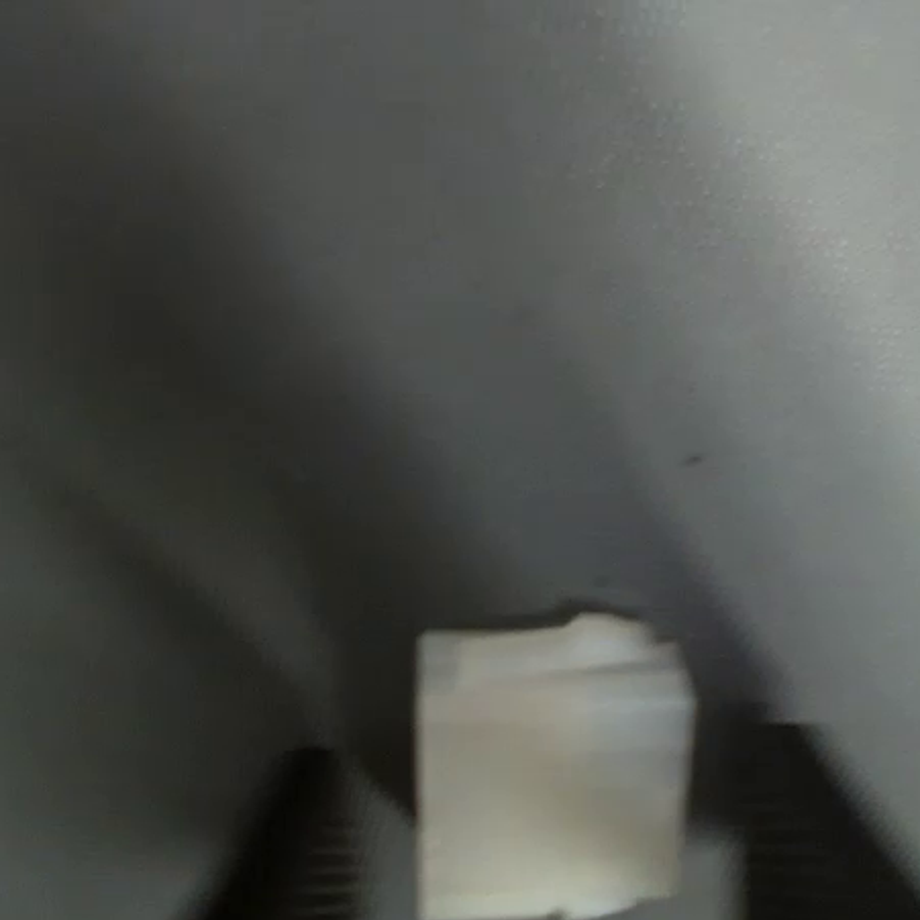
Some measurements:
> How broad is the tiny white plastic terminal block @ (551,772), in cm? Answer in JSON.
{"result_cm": 2.5}
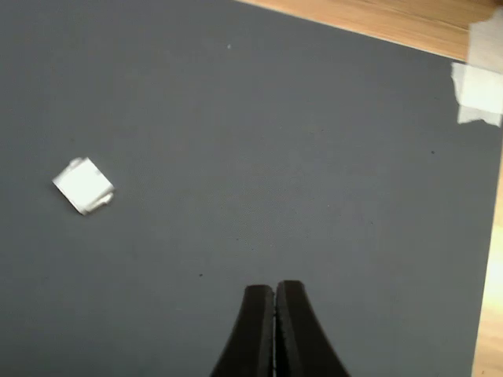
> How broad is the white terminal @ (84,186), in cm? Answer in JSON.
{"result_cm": 3.1}
